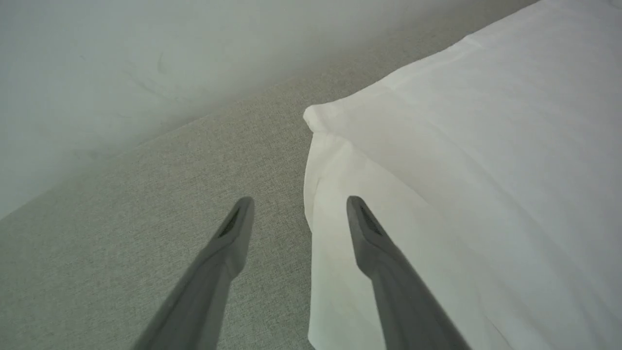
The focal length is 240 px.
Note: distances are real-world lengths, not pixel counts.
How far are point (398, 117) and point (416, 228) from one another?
0.092 m

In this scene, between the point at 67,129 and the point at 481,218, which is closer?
the point at 481,218

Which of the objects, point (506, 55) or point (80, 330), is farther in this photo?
point (506, 55)

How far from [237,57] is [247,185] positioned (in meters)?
0.193

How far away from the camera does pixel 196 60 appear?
28.9cm

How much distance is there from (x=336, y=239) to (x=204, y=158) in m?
0.145

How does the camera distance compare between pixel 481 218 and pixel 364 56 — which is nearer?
pixel 481 218

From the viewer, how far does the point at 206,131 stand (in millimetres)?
245

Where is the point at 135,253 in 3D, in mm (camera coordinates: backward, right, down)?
(-191, -143, 70)

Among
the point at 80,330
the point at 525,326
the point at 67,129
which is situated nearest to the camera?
the point at 525,326

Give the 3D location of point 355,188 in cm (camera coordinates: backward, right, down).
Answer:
(-17.7, 3.4, 1.5)

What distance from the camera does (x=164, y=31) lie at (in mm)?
247

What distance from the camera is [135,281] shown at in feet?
0.590

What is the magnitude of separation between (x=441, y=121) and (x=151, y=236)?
10.09 inches

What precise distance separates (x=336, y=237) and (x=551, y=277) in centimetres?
13.2

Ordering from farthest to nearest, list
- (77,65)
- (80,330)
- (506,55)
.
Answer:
(77,65) → (506,55) → (80,330)

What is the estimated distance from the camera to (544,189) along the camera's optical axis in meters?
0.157

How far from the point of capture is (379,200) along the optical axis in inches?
6.72

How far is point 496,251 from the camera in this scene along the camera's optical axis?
147 mm

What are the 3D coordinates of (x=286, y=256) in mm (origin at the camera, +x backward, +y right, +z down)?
(-171, -17, 64)

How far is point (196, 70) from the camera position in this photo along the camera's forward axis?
30.2 cm

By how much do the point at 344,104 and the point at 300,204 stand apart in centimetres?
9.8

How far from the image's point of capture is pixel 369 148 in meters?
0.190
